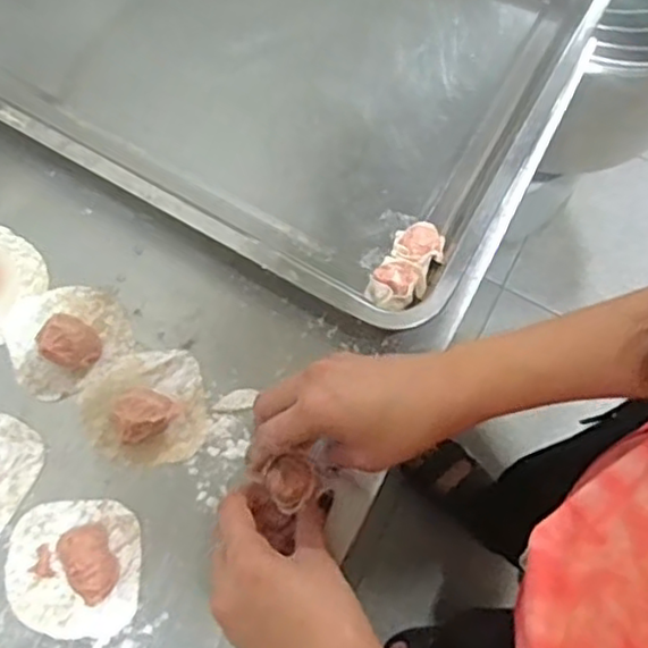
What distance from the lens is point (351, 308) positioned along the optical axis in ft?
1.554

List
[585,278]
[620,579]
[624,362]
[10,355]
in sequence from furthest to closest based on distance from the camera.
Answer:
1. [585,278]
2. [10,355]
3. [624,362]
4. [620,579]

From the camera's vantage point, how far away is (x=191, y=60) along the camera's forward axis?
0.596 m

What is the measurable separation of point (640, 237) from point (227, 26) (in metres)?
1.065

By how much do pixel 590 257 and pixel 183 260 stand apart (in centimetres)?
103.2

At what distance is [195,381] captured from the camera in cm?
50.7

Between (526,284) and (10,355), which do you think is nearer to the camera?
(10,355)

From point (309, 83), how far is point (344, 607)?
38.9 centimetres

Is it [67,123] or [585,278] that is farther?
[585,278]

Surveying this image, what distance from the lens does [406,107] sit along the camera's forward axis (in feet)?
1.884

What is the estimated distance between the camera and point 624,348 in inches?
14.45

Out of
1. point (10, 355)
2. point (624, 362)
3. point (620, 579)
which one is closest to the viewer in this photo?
point (620, 579)

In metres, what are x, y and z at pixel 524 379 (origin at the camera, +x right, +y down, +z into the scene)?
(0.106, 0.028, 0.388)

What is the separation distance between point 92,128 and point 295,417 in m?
0.296

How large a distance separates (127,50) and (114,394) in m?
0.291

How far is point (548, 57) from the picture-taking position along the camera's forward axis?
57.7cm

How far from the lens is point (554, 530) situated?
0.352m

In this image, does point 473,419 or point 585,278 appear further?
point 585,278

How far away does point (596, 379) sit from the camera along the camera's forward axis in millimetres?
375

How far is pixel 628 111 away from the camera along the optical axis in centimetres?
96.0

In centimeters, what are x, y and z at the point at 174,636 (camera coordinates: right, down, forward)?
(-8.6, 17.9, 46.6)

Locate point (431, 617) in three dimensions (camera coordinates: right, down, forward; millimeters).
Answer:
(168, 439, 1184)

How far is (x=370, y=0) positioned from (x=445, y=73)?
9.8 centimetres
